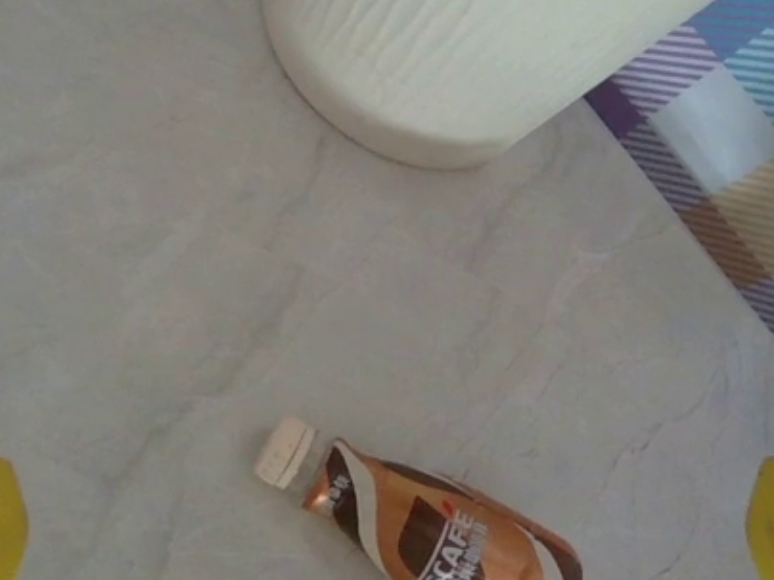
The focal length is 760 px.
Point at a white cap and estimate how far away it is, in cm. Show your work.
Position in the image: (286, 448)
Endpoints: (268, 483), (300, 420)
Size in the image = √((300 - 268)² + (483 - 420)²) = 71 px
Actual size ≈ 3.3 cm
Distance from the camera = focal length × actual size / size in the image = 760 × 3.3 / 71 = 35.3 cm
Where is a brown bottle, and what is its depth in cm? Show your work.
Position in the image: (443, 540)
Endpoints: (392, 579), (448, 481)
Size in the image = √((448 - 392)² + (579 - 481)²) = 113 px
Actual size ≈ 5.1 cm
Distance from the camera = focal length × actual size / size in the image = 760 × 5.1 / 113 = 34.3 cm
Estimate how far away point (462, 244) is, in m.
0.498
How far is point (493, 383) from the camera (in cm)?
45.9
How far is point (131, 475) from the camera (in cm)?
34.5
